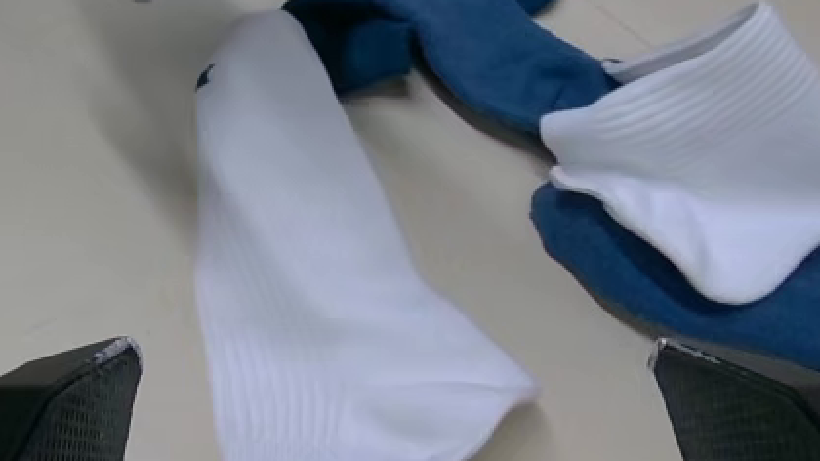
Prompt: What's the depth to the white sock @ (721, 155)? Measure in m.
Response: 0.267m

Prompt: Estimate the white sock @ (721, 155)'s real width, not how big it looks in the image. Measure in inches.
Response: 3.1in

